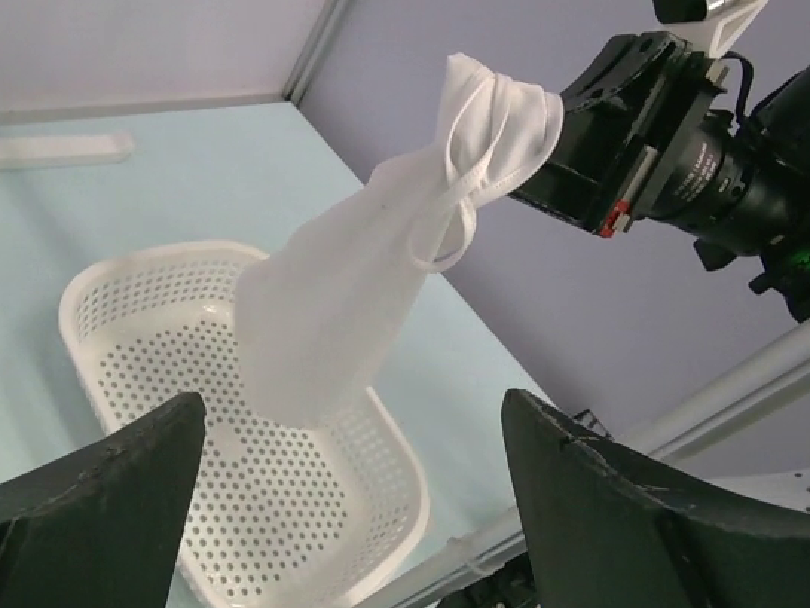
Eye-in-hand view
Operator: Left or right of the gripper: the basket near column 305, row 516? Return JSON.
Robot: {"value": "left"}
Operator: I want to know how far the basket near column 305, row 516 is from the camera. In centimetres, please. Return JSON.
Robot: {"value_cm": 56.2}
